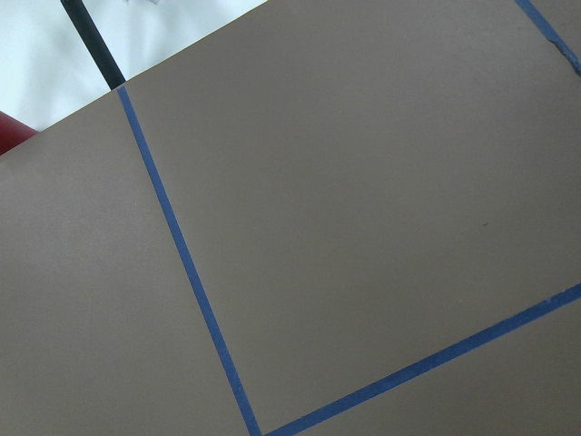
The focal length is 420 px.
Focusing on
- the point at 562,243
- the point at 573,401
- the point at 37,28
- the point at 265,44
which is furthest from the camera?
the point at 37,28

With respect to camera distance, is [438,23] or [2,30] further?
[2,30]

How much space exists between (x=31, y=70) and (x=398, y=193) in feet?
1.995

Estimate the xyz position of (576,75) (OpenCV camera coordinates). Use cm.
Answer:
(25.7, -13.0, 37.8)

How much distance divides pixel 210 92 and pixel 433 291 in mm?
306

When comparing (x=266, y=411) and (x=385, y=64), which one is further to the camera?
(x=385, y=64)

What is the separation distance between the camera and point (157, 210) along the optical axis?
0.442 meters

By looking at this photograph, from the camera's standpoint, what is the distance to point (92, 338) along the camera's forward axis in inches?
16.72

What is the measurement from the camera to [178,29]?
60.6cm

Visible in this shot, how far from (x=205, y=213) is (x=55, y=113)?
1.191 feet

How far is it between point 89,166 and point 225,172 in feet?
0.536

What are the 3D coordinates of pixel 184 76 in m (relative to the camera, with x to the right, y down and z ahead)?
(-0.119, -0.160, 0.471)

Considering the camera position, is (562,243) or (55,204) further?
(55,204)

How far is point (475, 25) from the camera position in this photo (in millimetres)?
410

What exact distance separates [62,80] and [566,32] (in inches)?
25.68

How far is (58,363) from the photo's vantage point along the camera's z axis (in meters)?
0.426

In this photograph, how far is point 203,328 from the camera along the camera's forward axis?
1.318 feet

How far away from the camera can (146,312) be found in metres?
0.418

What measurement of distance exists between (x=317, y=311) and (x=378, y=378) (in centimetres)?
7.6

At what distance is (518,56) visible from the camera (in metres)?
0.394

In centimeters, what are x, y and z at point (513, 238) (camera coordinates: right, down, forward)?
(18.9, 1.5, 36.0)

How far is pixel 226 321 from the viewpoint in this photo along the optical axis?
0.399 metres

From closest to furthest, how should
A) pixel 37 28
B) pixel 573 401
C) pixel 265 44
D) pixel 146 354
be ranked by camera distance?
pixel 573 401 < pixel 146 354 < pixel 265 44 < pixel 37 28
